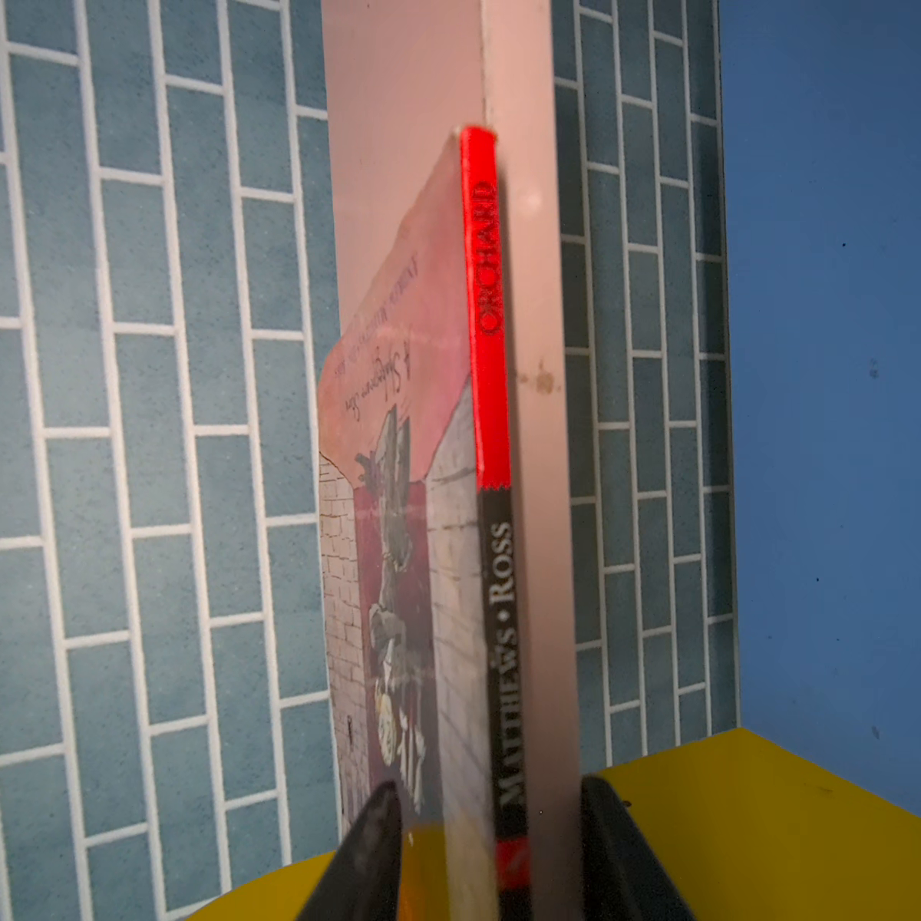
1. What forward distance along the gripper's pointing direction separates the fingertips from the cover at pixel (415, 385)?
24 mm
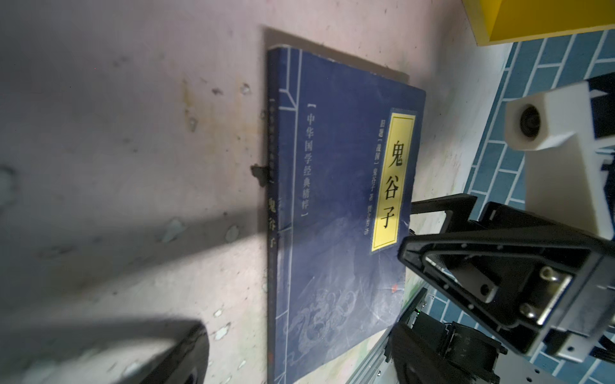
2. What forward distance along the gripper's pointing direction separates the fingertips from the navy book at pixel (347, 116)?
50 mm
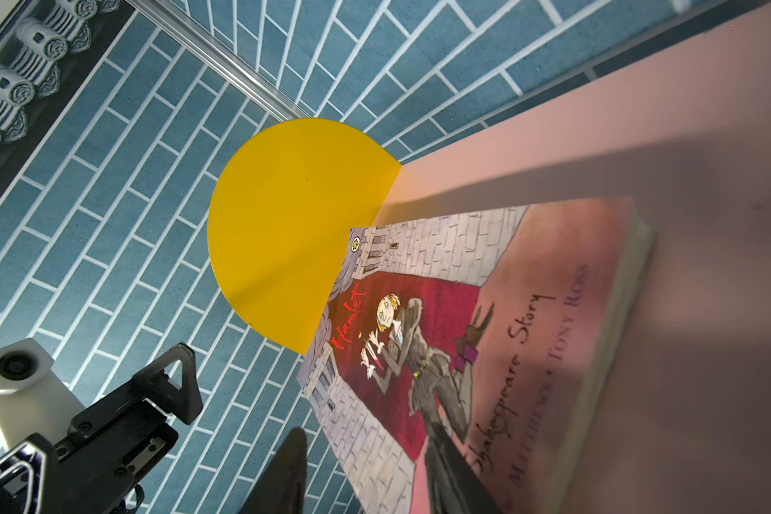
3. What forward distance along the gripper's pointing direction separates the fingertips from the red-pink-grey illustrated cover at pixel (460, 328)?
36 mm
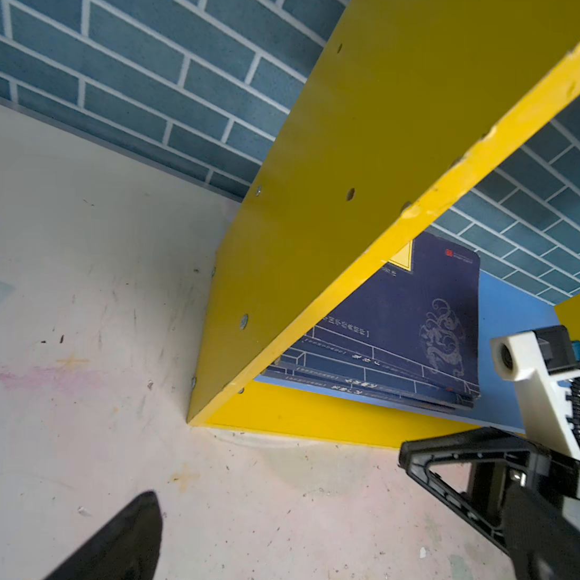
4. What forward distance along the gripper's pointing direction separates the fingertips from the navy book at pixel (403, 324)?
176 mm
